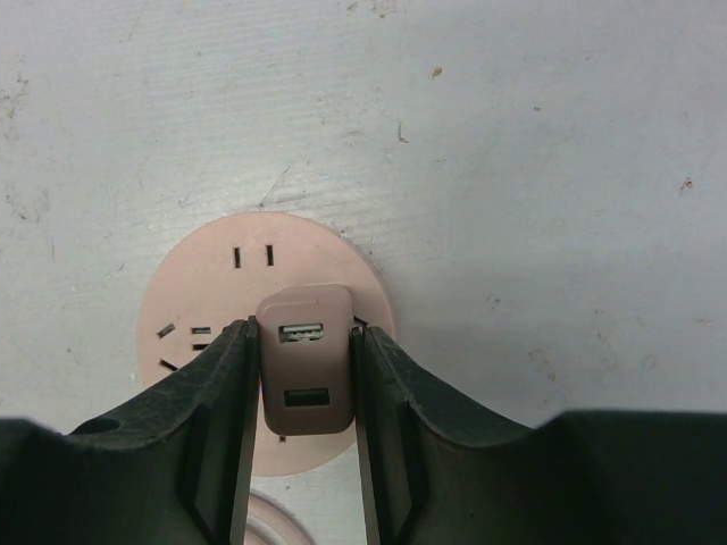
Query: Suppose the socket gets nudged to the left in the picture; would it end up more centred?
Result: no
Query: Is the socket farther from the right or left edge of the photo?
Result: right
